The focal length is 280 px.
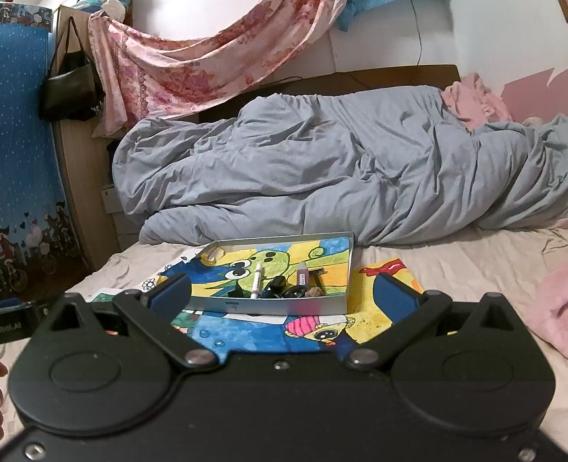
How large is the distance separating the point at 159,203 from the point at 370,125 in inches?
28.43

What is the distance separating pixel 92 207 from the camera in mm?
1185

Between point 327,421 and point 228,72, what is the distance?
4.610ft

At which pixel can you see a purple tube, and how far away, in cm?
(303, 276), 48.4 cm

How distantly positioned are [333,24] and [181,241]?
1.27 metres

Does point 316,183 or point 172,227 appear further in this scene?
point 172,227

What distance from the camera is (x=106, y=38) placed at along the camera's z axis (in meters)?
1.04

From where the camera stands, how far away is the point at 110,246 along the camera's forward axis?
1.29 m

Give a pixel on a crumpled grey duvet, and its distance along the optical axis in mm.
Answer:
(323, 163), 691 mm

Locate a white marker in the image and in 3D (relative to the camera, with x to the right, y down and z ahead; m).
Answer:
(257, 281), at (-0.050, 0.094, 0.517)

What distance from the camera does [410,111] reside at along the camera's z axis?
734mm

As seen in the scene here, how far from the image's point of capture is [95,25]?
3.158 feet

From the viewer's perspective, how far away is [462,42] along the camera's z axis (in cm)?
97.6

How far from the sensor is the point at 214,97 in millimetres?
1241

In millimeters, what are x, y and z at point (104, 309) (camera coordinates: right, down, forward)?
(-60, 28, 78)

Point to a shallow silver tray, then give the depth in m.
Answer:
[286,306], 0.411 m

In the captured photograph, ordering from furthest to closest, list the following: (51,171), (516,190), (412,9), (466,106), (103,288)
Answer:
1. (412,9)
2. (51,171)
3. (466,106)
4. (103,288)
5. (516,190)

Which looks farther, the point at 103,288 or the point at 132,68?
the point at 132,68

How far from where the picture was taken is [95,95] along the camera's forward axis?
36.54 inches

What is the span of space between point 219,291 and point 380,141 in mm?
547

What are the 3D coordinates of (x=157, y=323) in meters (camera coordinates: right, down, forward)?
(-0.035, 0.026, 0.070)
